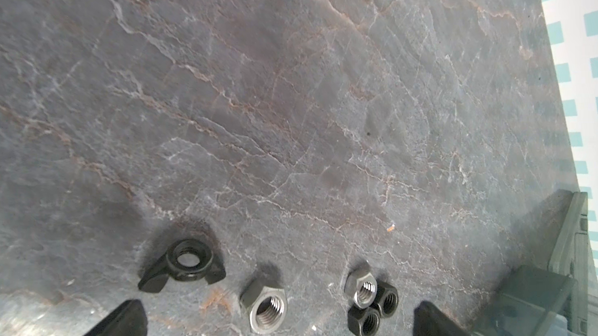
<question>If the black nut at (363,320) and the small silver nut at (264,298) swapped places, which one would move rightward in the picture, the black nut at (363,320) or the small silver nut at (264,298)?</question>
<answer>the small silver nut</answer>
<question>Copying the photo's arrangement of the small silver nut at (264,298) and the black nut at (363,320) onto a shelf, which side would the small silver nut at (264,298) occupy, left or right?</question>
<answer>left</answer>
